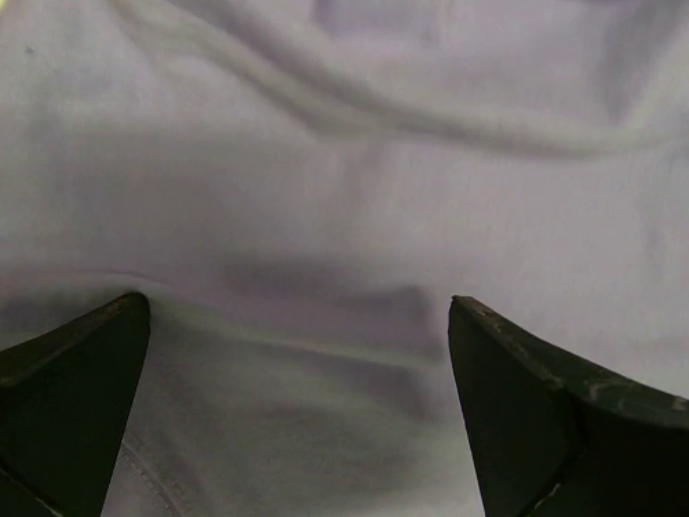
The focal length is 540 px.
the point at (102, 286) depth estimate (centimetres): 14.5
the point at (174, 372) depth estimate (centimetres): 15.3
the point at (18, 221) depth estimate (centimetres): 13.8
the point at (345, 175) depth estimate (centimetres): 15.8
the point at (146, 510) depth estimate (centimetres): 15.7
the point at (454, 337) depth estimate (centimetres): 14.7
